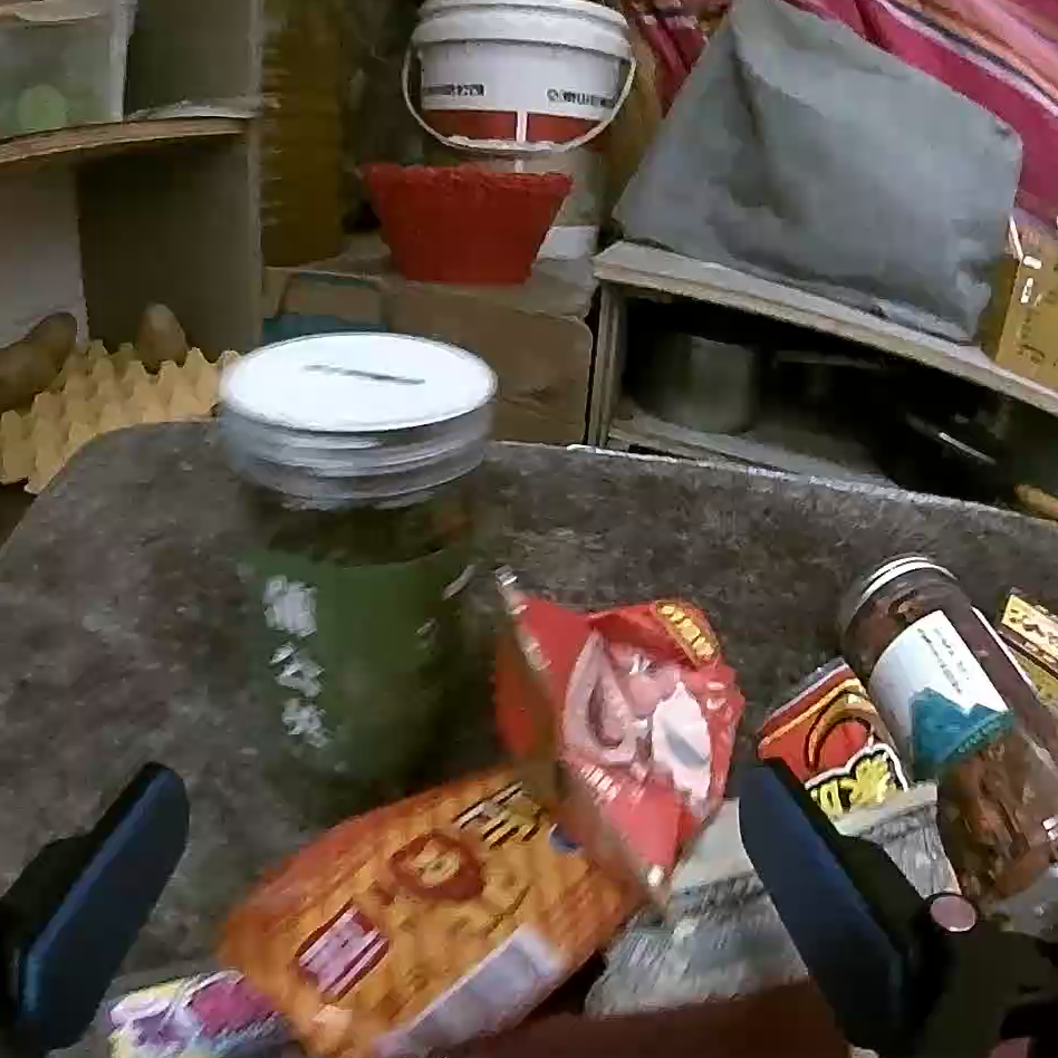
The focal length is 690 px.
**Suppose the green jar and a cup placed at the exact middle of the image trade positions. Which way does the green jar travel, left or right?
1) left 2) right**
2

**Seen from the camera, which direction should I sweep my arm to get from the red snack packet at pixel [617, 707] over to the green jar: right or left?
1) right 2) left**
2

